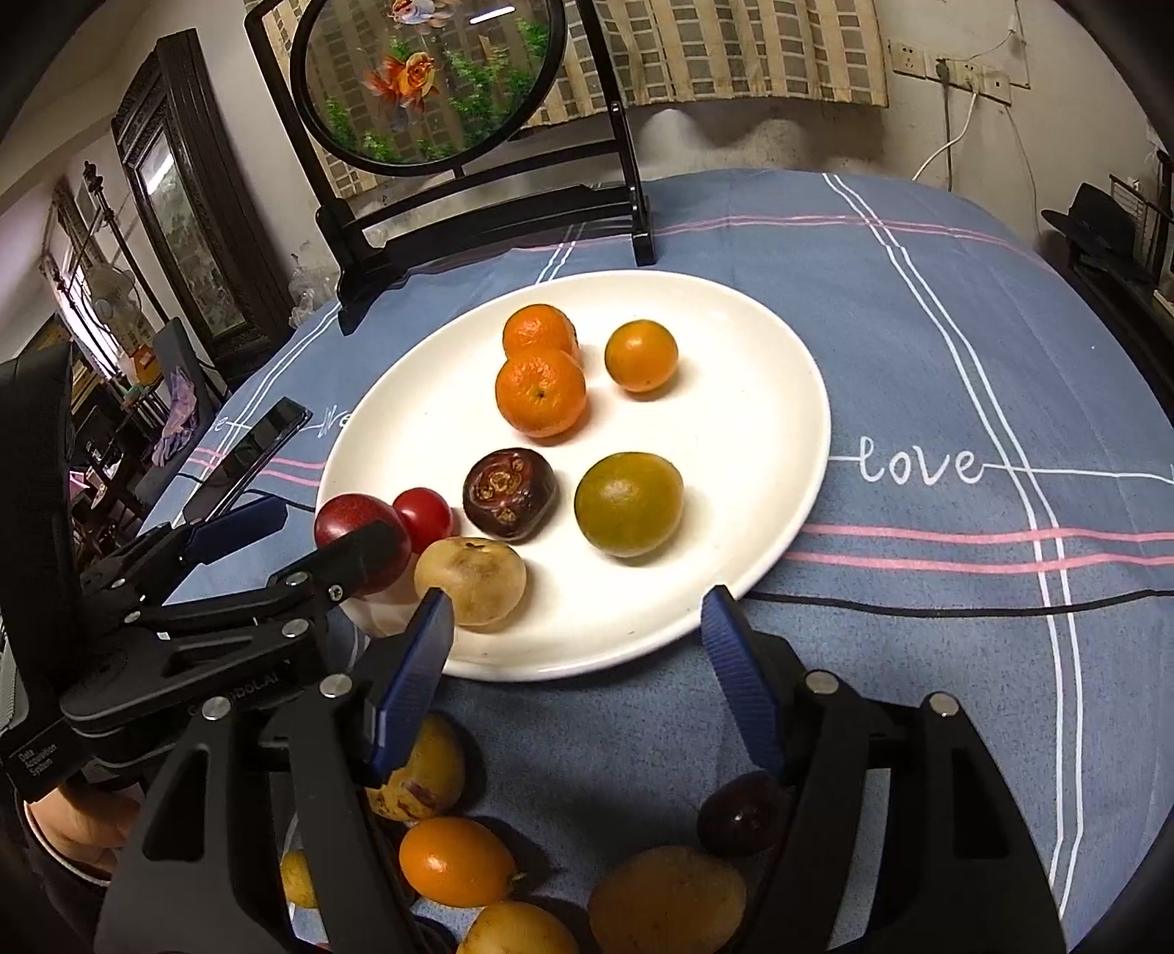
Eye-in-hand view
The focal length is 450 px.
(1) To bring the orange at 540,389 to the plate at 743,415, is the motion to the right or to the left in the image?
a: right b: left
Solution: a: right
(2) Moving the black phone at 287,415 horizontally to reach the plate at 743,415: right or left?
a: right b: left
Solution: a: right
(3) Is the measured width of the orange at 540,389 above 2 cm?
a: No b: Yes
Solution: b: Yes
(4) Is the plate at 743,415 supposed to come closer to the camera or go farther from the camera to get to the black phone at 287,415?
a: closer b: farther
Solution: b: farther
